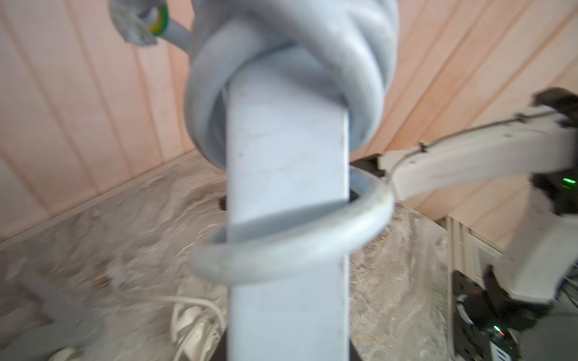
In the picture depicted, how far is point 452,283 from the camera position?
496mm

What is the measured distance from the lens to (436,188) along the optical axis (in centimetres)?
28.2

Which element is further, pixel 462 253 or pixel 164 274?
pixel 462 253

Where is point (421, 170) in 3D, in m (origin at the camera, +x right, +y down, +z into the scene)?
(0.186, -0.018, 0.274)

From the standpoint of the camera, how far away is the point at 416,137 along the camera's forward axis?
62.5cm

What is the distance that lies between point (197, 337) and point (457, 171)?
15.50 inches

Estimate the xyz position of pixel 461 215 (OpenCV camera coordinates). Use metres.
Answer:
(0.578, 0.094, 0.658)

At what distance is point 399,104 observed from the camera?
0.61 metres

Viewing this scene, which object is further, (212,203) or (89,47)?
(212,203)

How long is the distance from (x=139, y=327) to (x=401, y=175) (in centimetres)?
43.2

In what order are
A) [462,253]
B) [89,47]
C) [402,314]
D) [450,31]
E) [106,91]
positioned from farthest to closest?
[462,253]
[450,31]
[402,314]
[106,91]
[89,47]

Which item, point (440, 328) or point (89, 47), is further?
point (440, 328)

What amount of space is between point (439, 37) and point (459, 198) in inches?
17.32

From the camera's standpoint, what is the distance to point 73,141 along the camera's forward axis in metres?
0.34

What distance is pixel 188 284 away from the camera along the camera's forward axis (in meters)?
0.35

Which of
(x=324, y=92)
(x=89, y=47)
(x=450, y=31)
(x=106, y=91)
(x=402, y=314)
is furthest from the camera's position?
(x=450, y=31)

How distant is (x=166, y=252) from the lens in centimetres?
37.6

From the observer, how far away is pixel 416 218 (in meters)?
0.63

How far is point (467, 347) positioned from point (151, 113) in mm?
783

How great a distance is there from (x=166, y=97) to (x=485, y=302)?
30.54 inches

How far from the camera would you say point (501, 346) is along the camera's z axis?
16.64 inches

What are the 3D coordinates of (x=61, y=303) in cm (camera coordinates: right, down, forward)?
(-32.0, 16.1, 29.0)

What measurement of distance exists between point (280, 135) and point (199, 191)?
18.55 inches
